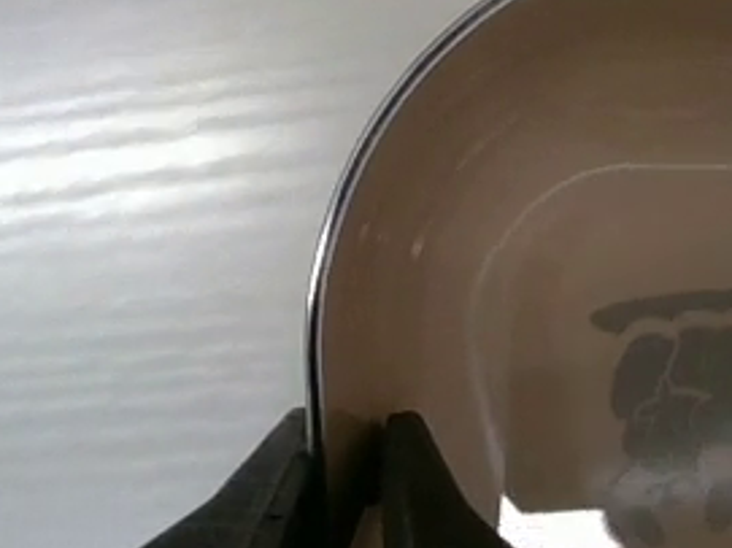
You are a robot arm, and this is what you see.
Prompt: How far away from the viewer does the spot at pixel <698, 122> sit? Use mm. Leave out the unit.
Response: 151

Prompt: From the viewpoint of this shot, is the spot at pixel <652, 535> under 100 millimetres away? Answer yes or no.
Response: no

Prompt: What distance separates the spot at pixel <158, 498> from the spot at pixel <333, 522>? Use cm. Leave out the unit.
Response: 5.0

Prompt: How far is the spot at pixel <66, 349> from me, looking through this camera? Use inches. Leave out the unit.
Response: 6.8

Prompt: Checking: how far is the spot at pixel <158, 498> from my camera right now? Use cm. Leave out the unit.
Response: 17.4

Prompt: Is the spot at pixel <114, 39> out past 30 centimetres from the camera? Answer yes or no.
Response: no

